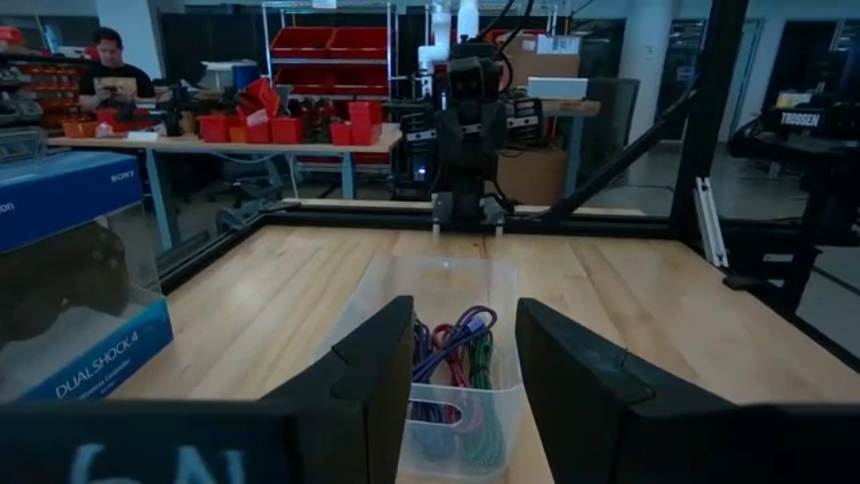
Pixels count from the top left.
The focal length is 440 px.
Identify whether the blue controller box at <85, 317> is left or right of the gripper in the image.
left
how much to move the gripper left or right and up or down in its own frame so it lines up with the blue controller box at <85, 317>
left by 0.290 m; down by 0.117 m
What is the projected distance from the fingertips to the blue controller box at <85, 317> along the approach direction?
0.207 m
